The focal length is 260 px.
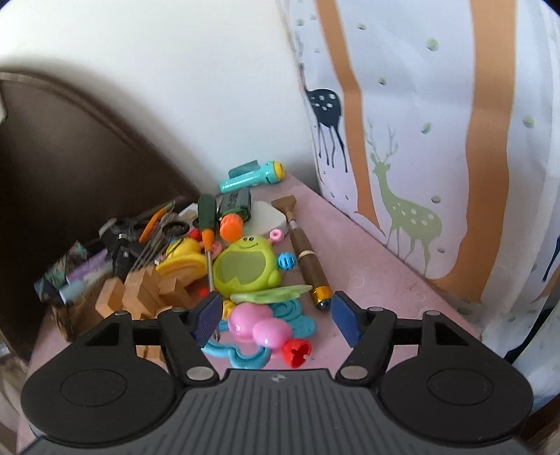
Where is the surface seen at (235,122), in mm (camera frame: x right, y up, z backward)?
(-66, 175, -383)

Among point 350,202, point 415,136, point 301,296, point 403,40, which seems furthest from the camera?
point 350,202

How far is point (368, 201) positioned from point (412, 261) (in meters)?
0.07

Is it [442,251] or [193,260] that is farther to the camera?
[193,260]

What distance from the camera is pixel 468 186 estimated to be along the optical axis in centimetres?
12.8

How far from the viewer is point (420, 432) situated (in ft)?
0.12

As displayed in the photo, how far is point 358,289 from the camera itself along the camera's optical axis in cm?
20.6

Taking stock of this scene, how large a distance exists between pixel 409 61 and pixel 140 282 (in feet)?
0.75

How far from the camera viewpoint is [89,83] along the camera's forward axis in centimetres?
26.5

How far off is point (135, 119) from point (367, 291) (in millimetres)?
380

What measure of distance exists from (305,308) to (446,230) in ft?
0.40

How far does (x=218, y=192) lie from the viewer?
439 mm

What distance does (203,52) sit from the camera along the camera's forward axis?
308 millimetres

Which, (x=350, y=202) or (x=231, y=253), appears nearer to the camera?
(x=231, y=253)

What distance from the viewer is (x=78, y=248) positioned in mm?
309

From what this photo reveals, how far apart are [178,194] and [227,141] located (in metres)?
0.11

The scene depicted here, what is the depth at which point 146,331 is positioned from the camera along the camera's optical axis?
0.08 metres

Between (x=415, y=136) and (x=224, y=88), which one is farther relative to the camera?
(x=224, y=88)

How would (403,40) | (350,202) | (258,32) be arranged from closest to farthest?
(403,40), (350,202), (258,32)

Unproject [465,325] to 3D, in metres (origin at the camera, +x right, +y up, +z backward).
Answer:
(0.138, -0.067, -0.149)

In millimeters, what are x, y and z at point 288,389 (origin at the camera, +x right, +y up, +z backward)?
(3, -37, -55)

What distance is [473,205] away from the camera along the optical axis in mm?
130

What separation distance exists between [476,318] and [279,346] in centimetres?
16.3
